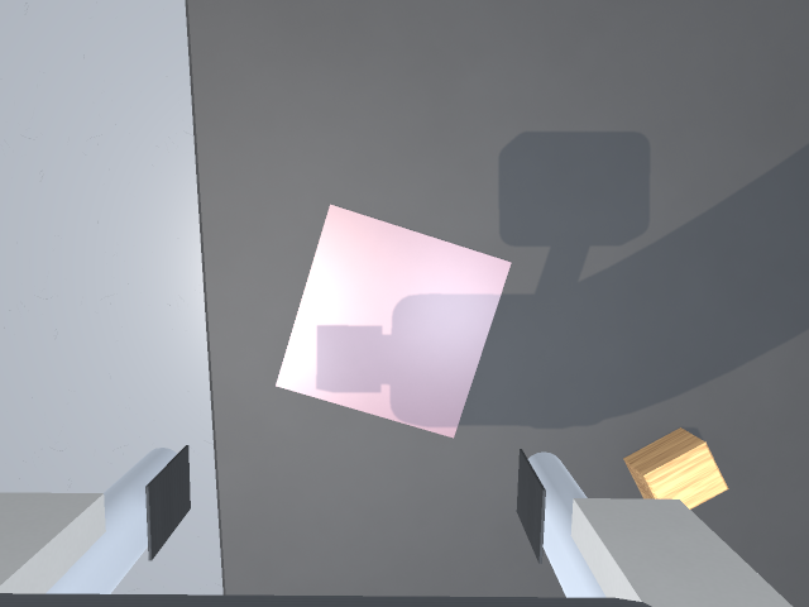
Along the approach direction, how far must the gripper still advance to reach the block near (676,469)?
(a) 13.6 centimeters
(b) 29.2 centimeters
(a)
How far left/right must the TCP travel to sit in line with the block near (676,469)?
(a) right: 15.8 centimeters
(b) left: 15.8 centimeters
(a)
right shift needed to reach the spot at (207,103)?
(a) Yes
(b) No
(b)
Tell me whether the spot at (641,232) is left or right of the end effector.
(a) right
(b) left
(a)
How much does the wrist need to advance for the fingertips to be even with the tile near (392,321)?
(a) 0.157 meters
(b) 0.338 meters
(a)
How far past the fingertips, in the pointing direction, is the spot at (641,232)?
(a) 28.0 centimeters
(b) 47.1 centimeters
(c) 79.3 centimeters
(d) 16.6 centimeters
(d)
